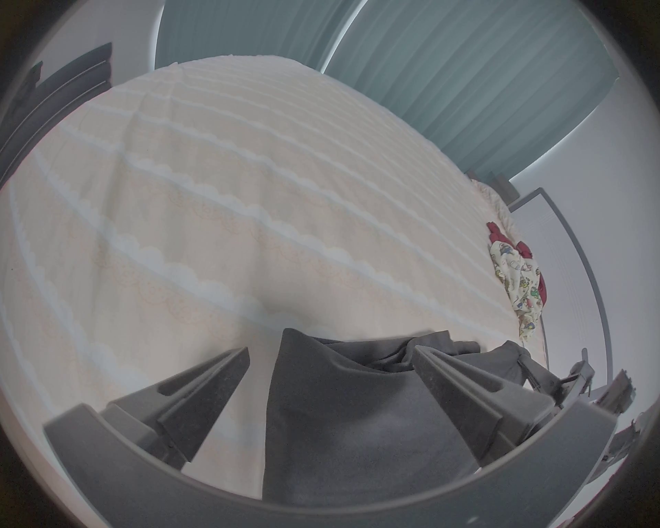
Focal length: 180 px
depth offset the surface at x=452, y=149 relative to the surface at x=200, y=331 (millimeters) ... 1007
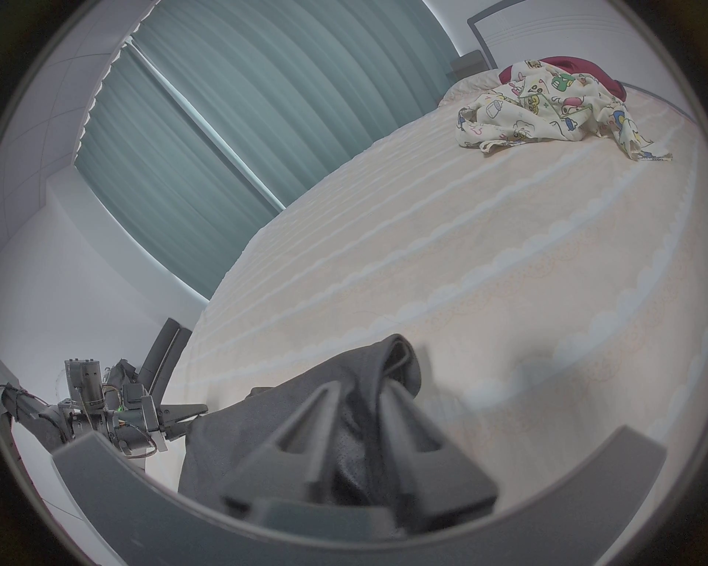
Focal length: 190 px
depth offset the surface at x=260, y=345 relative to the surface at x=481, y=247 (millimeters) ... 110
